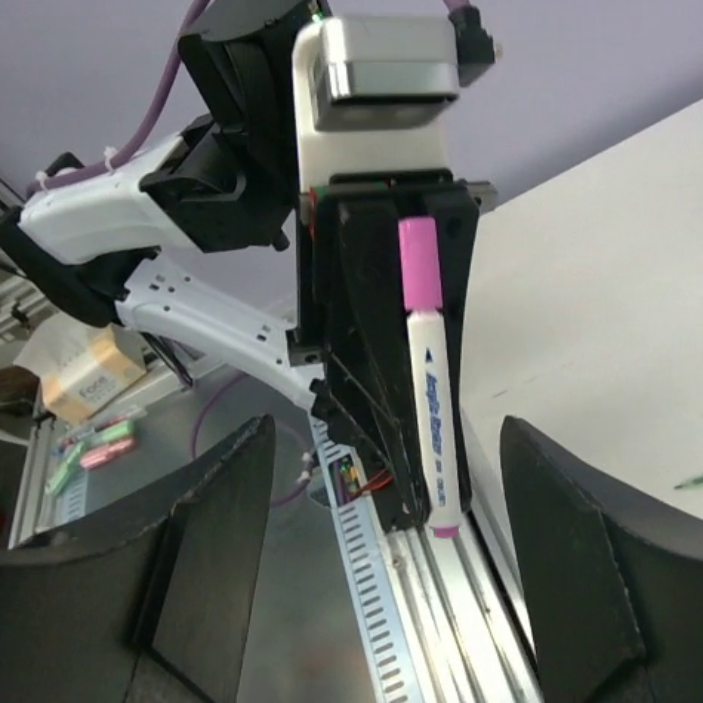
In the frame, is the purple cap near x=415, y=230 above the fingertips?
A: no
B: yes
B
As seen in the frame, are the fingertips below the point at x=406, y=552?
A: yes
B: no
B
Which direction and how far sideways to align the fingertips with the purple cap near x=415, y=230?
Right by 0.9 centimetres
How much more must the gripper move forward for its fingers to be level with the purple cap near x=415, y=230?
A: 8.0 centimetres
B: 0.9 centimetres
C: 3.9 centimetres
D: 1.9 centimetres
A
